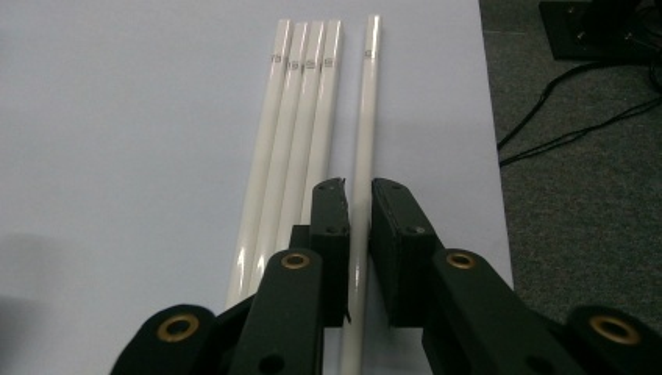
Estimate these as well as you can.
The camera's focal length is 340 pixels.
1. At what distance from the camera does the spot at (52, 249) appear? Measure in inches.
The spot at (52, 249) appears at a camera distance of 4.7 inches.
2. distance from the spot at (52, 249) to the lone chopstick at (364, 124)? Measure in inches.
Between the spot at (52, 249) and the lone chopstick at (364, 124), the distance is 4.8 inches.
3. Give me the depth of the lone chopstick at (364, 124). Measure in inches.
The lone chopstick at (364, 124) appears at a camera distance of 5.3 inches.
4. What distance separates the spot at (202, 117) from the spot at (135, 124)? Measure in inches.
The distance separating the spot at (202, 117) and the spot at (135, 124) is roughly 1.2 inches.
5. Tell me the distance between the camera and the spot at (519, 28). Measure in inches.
The z-distance from the camera to the spot at (519, 28) is 46.8 inches.
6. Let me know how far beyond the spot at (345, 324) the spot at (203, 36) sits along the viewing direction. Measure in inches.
The spot at (203, 36) sits deeper in the scene than the spot at (345, 324), by 3.5 inches.
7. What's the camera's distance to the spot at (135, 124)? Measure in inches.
Looking through the camera, the spot at (135, 124) is about 5.7 inches away.
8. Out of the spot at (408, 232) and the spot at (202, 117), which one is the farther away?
When the spot at (408, 232) and the spot at (202, 117) are compared by camera distance, the farther is the spot at (202, 117).
